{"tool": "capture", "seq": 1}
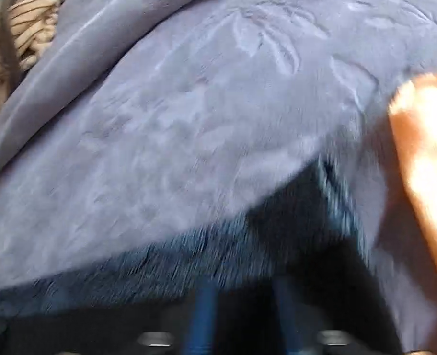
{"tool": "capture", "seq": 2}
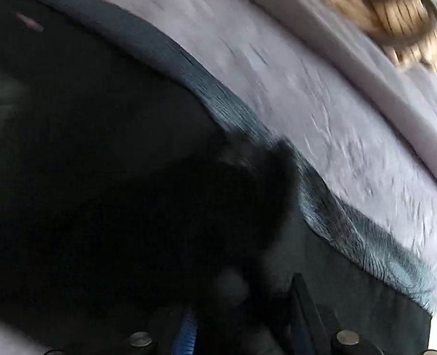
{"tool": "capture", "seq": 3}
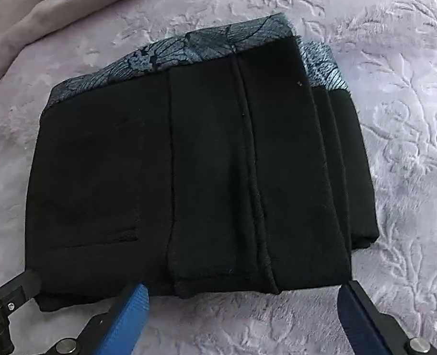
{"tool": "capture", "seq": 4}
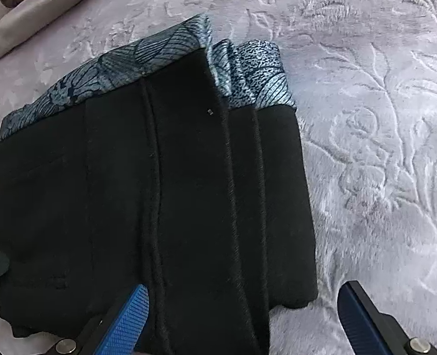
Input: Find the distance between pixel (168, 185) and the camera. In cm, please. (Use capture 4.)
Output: 17 centimetres
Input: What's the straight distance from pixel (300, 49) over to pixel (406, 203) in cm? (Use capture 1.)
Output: 9 centimetres
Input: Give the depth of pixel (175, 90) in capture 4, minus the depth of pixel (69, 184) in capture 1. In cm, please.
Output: -3 centimetres
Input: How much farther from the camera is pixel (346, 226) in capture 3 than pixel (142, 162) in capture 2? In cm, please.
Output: 3 centimetres
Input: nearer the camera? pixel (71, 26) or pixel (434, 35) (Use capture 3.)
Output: pixel (434, 35)
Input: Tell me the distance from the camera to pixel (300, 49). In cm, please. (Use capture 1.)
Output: 14 centimetres
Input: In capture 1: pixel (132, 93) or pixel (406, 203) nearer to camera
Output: pixel (406, 203)
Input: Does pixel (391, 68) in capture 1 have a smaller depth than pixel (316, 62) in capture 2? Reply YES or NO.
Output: YES
